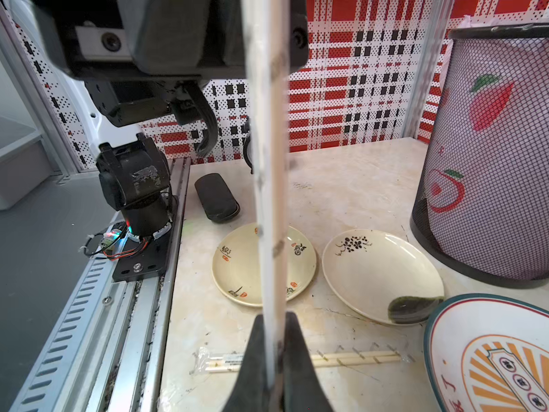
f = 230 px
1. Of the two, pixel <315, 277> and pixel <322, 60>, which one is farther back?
pixel <322, 60>
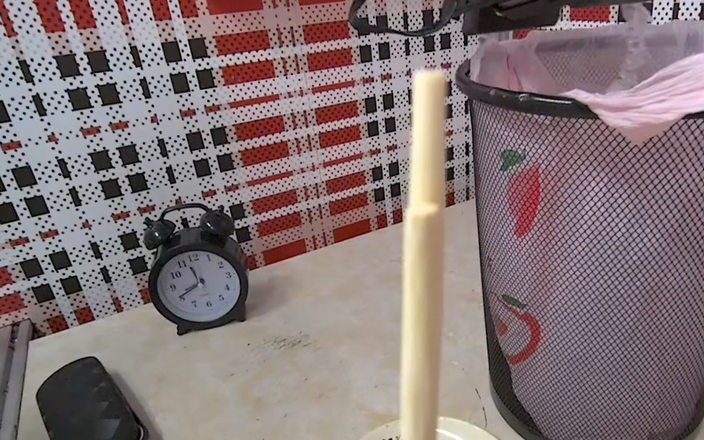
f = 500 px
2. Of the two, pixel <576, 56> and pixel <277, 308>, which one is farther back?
pixel <277, 308>
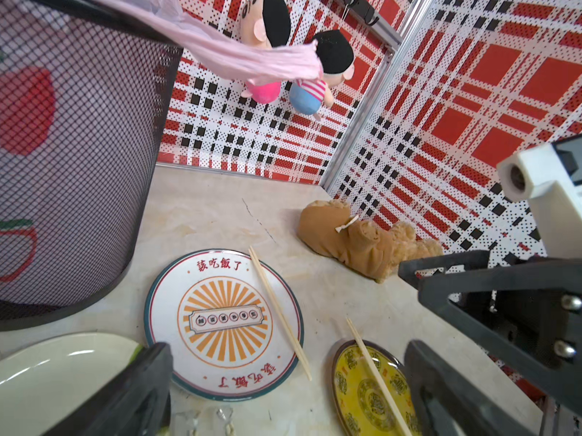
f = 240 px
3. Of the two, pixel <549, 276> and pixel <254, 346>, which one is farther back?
pixel <254, 346>
